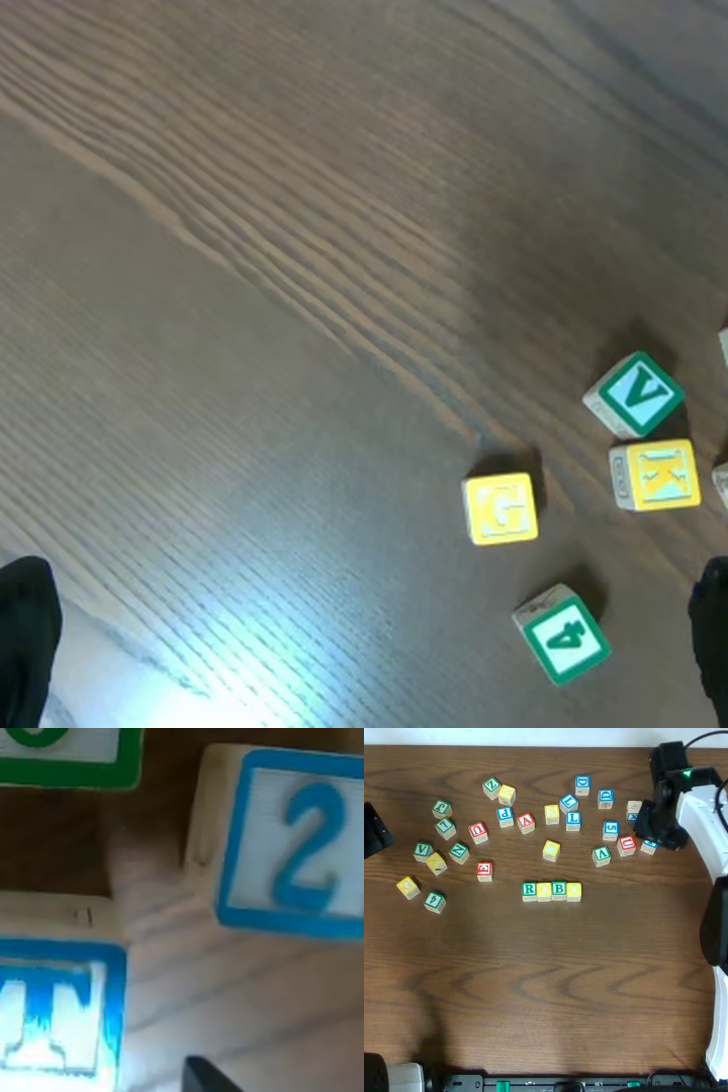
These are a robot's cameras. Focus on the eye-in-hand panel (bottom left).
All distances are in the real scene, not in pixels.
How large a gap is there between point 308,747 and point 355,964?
5.0cm

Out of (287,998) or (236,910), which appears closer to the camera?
(236,910)

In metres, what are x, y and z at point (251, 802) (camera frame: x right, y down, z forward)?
(0.011, -0.017, 0.104)

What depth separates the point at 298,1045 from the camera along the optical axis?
0.503 ft

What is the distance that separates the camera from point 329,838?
0.353 ft

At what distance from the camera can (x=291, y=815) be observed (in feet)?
0.35

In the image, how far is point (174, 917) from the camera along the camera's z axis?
0.457 feet

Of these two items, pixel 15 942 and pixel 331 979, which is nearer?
pixel 15 942

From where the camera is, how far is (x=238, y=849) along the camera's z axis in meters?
0.11

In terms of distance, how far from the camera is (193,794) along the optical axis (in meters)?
0.13

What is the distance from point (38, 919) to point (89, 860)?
23mm

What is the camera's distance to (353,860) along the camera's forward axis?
10.9cm

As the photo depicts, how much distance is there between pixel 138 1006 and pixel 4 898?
0.04 meters

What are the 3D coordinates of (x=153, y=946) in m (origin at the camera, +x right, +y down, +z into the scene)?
(-0.007, 0.008, 0.140)

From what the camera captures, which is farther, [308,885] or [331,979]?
[331,979]

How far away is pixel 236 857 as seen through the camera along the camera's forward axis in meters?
0.11

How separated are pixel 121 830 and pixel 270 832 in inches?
1.48

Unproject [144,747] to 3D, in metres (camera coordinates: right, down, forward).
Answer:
(-0.008, -0.034, 0.128)

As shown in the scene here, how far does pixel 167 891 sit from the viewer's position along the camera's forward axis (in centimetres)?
13.7
